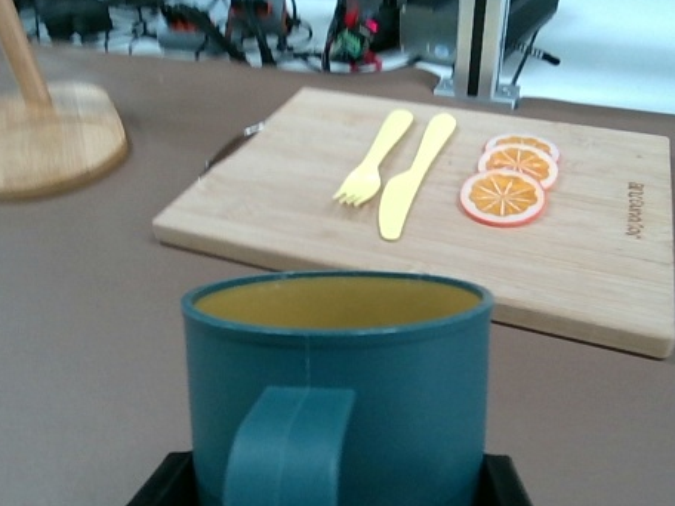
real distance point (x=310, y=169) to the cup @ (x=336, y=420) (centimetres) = 34.9
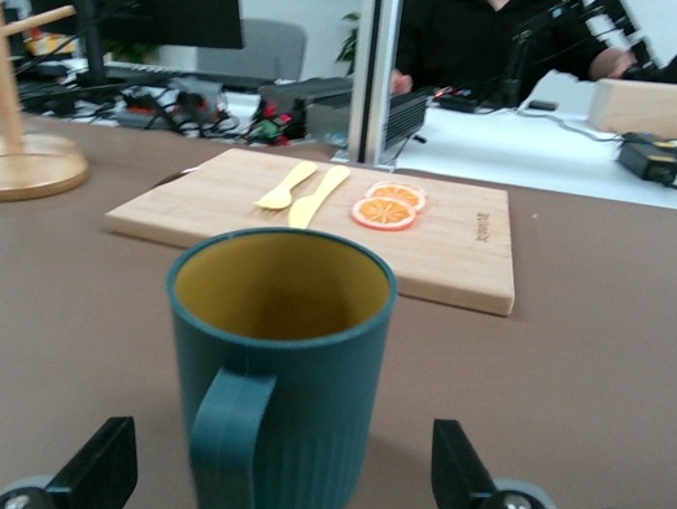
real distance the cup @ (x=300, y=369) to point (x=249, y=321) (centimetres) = 7.8
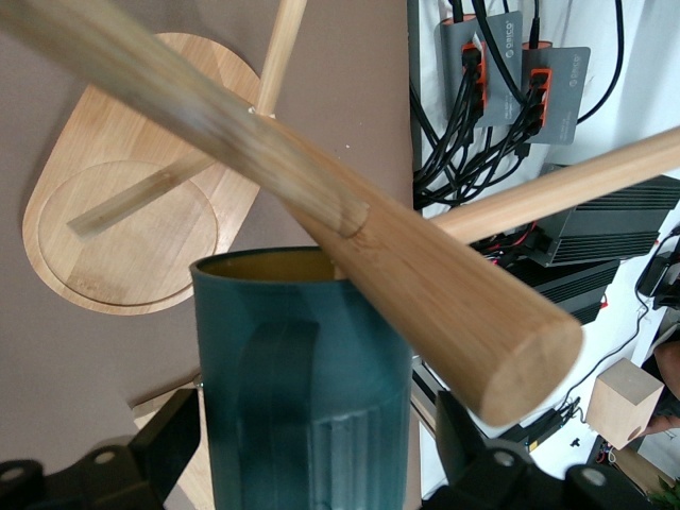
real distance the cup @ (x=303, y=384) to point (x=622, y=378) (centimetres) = 110.3
